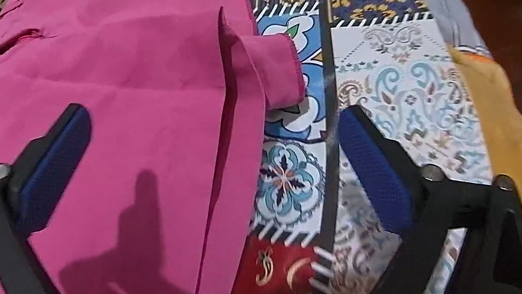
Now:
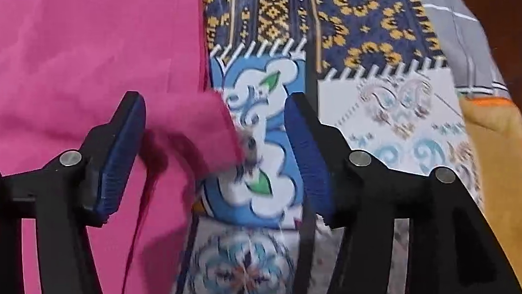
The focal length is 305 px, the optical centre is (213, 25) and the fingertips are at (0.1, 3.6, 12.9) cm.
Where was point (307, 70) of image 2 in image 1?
[321, 21]
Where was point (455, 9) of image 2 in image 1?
out of view
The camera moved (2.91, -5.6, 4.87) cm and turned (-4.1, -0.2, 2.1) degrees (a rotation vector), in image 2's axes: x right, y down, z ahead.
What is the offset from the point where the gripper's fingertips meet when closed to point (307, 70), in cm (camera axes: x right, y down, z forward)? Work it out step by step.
In image 1: (321, 21)
Lens distortion: small
With the camera's turn undone = (321, 21) rotated by (4.1, 0.2, -2.1) degrees = (322, -5)
Shift in y = -5 - 70 = -75 px
Pixels from centre = -5 - 25 = -30 px
Depth = (focal length * move down - pixels from centre * move ahead) / shift = (305 * (-5.6) - (-30) * 4.87) / (-75) = (-1708 - (-146.1)) / (-75) = -1561.9 / (-75) = 20.8 cm
Right of the camera: about 6.7 cm
Down from the camera: about 3.2 cm
From the fingertips = (right, down, depth) - fingertips = (6.7, 3.2, 20.8) - (0.1, 3.6, 12.9) = (6.6, -0.4, 7.9) cm
Between the fingers? no
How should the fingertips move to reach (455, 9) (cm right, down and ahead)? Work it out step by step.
In image 1: out of view, so can't triangulate
Estimated depth: about 22.3 cm
Right of the camera: about 23.3 cm
Down from the camera: about -1.6 cm
From the fingertips = (right, down, depth) - fingertips = (23.3, -1.6, 22.3) - (0.1, 3.6, 12.9) = (23.2, -5.2, 9.4) cm
Between the fingers? no
